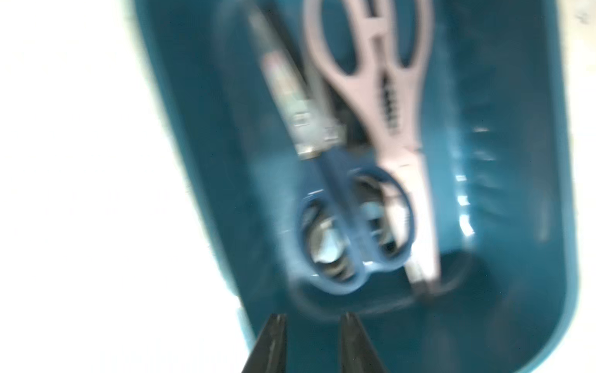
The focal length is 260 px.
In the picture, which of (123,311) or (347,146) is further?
(123,311)

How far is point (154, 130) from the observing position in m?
0.175

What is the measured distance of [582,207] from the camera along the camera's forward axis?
0.179m

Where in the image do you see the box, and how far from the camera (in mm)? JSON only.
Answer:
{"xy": [529, 235], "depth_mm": 139}

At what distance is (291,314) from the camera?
17.8 centimetres

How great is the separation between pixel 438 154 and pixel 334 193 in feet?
0.256

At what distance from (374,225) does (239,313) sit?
87mm

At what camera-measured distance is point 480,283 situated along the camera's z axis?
0.175 m

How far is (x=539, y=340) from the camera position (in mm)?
131

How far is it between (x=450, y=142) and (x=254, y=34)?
141 mm

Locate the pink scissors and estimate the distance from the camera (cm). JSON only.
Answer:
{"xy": [379, 114], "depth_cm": 15.2}

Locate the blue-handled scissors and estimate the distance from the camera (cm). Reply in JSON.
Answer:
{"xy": [352, 231], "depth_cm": 15.3}

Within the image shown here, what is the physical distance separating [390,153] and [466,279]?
4.11 inches

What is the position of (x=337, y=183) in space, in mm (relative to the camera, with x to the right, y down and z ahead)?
(23, -2, 150)

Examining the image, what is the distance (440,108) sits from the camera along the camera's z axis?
16.5 cm

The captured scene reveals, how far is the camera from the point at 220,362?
0.684 ft

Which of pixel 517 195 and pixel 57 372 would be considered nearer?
pixel 517 195

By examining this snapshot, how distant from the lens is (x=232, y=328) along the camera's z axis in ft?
0.665

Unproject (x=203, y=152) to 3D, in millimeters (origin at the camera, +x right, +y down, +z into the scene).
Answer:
(-43, -15, 121)
